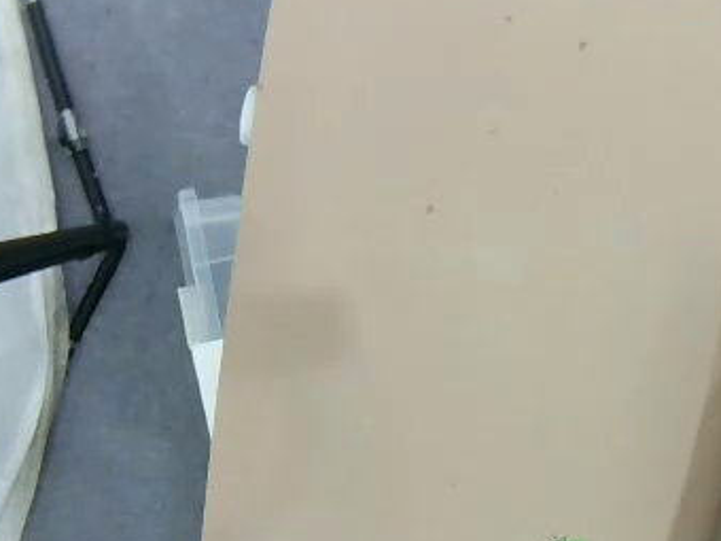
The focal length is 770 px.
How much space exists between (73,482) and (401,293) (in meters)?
1.08

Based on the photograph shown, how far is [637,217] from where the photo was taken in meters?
0.32

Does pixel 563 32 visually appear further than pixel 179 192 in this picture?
No

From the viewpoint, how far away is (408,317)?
1.033ft

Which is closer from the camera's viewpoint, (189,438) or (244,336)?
(244,336)

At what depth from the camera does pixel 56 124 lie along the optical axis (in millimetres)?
1156

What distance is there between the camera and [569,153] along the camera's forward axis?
0.31 meters

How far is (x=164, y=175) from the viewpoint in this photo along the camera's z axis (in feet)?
3.86

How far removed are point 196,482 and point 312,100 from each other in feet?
3.40

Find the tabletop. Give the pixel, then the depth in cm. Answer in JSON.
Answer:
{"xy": [501, 158], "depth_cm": 30.9}

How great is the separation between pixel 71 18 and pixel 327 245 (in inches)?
40.57

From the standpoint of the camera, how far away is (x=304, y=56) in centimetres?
29.9

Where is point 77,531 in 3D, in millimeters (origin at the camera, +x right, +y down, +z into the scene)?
(-495, 441, 1217)

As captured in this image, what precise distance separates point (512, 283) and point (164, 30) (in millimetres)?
994

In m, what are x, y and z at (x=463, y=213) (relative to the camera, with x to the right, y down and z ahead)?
(0.042, -0.024, 0.311)

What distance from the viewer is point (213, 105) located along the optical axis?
1.17 metres

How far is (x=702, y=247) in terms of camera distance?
319 millimetres

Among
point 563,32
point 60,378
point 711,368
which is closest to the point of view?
point 563,32
